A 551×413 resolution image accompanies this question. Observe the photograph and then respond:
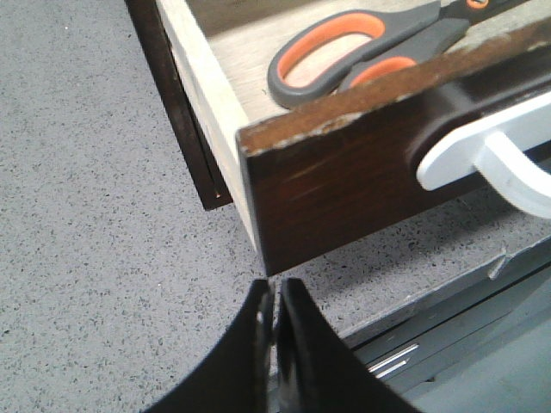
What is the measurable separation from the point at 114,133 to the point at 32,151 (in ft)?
0.228

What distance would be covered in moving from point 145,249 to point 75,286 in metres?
0.051

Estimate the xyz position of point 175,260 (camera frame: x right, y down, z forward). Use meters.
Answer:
(-0.071, 0.050, 0.299)

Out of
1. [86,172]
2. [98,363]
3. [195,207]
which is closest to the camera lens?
[98,363]

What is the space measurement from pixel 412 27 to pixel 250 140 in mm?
176

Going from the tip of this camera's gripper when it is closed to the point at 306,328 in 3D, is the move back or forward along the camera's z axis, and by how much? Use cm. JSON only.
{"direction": "back", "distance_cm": 3.1}

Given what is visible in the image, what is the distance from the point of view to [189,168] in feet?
0.911

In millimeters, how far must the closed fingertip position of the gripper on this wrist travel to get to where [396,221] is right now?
73

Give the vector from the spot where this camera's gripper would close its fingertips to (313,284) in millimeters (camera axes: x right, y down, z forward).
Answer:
(25, 30, 165)

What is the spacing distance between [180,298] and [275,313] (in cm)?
9.7

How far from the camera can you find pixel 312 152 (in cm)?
10.8

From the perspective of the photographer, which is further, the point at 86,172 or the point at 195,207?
the point at 86,172

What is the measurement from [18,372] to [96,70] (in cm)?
28.5

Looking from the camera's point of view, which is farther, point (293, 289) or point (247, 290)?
point (247, 290)

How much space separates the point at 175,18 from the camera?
16.8cm

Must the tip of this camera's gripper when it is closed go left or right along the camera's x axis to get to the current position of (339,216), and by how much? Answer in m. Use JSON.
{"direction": "right", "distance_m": 0.022}

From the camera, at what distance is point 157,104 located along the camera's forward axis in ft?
1.287

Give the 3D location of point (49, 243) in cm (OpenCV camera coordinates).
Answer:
(-16.6, 3.9, 31.4)

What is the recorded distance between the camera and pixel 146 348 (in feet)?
0.868

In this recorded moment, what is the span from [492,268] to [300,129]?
9.82 inches

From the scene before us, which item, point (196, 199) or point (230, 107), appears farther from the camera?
point (196, 199)

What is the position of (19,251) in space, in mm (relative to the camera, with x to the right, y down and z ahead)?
(-186, 45, 311)

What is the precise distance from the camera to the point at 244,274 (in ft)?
0.948

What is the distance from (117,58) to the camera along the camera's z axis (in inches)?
17.15

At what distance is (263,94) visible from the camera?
0.235 m

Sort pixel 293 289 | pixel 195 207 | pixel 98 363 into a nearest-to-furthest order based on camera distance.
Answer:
pixel 293 289, pixel 98 363, pixel 195 207

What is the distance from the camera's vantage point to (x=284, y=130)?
10.2 centimetres
